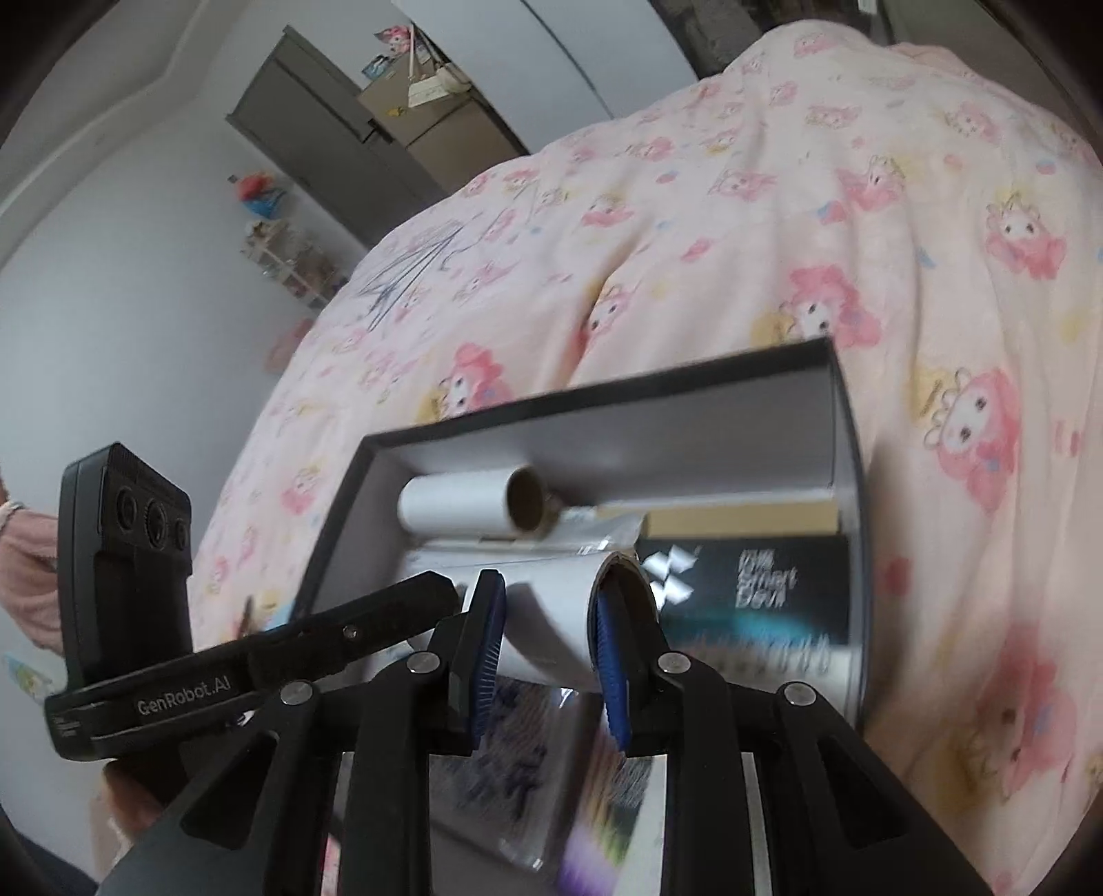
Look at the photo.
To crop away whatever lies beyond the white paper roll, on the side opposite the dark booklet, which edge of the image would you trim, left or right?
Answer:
Left.
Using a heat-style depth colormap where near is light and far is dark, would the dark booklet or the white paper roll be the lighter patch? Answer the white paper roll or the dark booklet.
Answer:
The dark booklet.
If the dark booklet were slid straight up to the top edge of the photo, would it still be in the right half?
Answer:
Yes.
